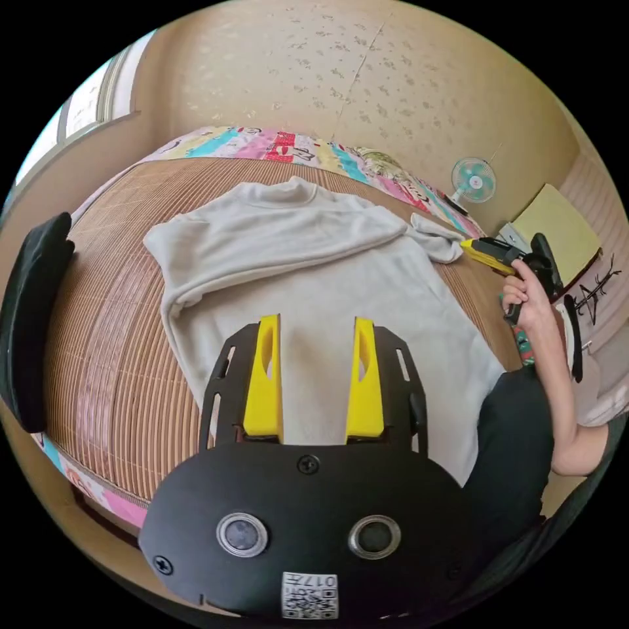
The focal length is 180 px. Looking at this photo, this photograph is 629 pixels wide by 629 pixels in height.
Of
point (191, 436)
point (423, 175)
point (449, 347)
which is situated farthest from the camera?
point (423, 175)

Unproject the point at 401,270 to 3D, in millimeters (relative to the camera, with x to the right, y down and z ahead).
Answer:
(167, -98, 335)

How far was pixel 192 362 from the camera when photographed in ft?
0.558

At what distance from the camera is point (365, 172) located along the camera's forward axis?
76.9 centimetres

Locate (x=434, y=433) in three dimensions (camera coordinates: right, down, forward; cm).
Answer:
(16.9, 16.2, 20.5)

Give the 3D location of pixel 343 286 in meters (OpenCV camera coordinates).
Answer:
(0.039, -0.051, 0.273)

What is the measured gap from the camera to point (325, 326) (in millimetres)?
235

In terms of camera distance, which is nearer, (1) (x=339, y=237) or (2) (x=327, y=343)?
(2) (x=327, y=343)

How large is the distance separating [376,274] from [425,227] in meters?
0.349

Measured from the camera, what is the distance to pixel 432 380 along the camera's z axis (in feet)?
0.802

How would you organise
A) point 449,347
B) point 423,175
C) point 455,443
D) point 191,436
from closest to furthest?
point 191,436, point 455,443, point 449,347, point 423,175

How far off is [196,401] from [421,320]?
0.344 m

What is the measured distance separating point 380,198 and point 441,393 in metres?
0.657

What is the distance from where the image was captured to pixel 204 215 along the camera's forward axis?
268mm

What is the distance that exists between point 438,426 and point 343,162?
3.607 feet

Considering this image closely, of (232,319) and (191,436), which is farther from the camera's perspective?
(232,319)

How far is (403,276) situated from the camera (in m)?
0.329

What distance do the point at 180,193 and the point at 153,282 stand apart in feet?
0.970

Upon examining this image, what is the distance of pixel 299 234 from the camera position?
29.5cm

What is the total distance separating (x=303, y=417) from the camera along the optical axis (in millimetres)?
180

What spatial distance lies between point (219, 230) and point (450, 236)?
64.2 cm

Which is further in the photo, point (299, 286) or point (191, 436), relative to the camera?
point (299, 286)

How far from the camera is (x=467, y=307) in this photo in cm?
39.3
